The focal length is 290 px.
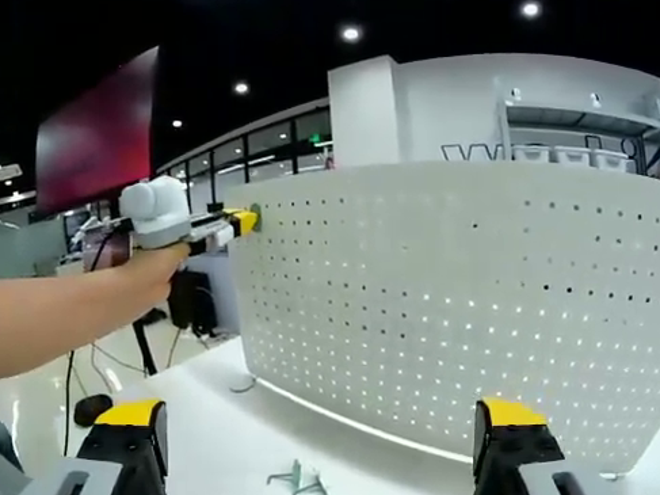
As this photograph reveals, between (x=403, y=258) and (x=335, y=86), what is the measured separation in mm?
2933

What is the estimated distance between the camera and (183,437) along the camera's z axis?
13.23 inches

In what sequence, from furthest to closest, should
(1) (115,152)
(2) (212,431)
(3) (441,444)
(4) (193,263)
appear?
(4) (193,263), (1) (115,152), (2) (212,431), (3) (441,444)

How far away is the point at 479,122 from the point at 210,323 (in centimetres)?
315.4

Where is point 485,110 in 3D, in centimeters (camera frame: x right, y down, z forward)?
(144.0, -129.7, 215.3)

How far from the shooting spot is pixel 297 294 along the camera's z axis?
40.1 centimetres

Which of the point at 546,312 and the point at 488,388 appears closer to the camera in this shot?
the point at 546,312

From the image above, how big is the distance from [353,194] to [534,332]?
0.249 m

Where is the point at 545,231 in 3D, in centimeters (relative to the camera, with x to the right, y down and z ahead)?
(19.9, -2.0, 20.9)

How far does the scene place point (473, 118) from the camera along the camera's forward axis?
2.238 m

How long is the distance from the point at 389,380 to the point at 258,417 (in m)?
0.236

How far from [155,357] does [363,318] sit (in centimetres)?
239.1

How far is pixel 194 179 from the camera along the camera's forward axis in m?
5.061

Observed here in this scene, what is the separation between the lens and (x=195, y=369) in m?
0.544

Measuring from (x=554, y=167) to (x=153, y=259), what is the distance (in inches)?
16.27

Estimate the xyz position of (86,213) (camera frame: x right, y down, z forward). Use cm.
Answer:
(-450.1, -75.8, 386.3)

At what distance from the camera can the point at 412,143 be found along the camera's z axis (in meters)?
2.621

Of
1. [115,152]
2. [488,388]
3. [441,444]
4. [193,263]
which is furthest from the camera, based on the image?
[193,263]

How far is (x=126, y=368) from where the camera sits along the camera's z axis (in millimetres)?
1803

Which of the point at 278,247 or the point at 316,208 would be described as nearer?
the point at 316,208

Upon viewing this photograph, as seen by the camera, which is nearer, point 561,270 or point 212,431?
point 561,270

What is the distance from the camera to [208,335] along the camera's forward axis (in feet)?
7.885

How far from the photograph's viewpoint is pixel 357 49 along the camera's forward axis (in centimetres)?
265.6
